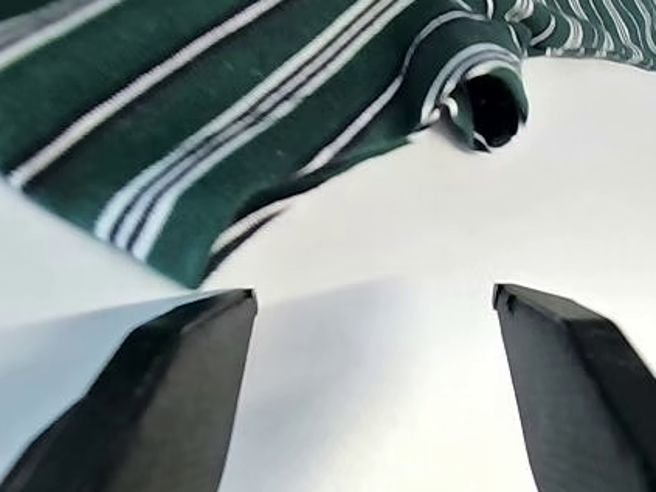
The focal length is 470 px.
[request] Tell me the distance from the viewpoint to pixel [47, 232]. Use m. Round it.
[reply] 0.10 m
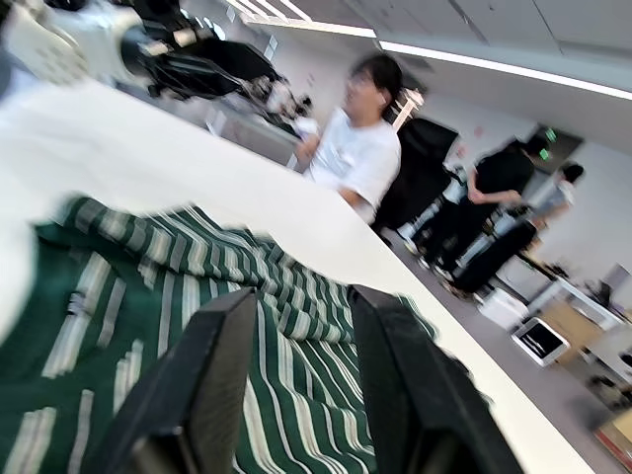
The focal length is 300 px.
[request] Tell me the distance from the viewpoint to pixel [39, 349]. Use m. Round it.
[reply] 0.17 m
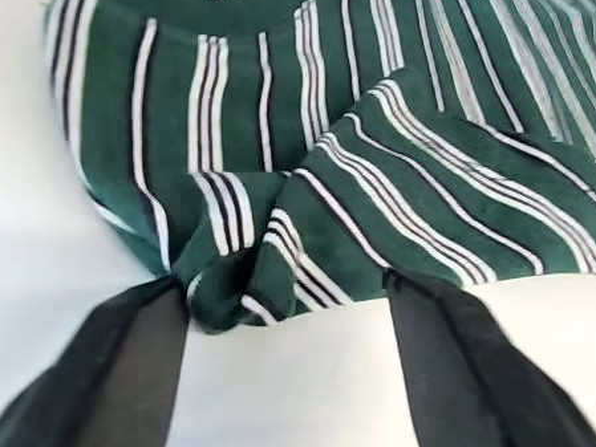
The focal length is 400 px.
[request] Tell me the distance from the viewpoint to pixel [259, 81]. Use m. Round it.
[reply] 0.14 m
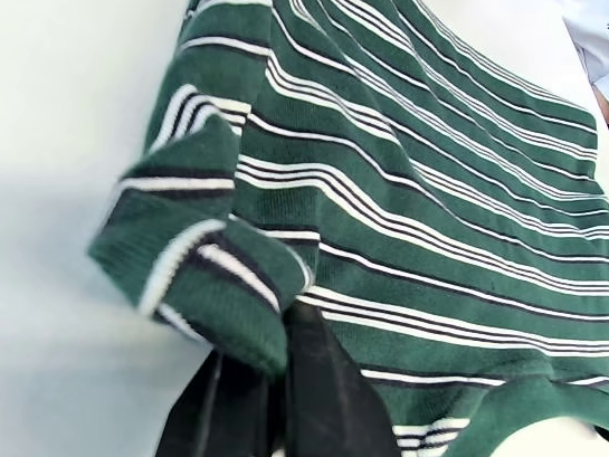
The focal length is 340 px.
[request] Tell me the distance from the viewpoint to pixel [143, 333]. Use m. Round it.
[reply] 0.10 m
